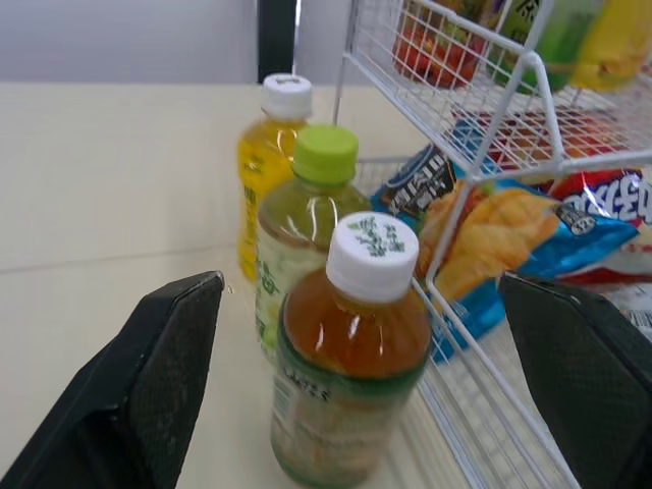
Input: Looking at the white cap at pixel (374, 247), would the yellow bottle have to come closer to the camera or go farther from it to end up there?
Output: closer
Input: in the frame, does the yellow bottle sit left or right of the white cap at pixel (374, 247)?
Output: left
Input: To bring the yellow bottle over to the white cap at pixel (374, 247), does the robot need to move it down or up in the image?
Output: down
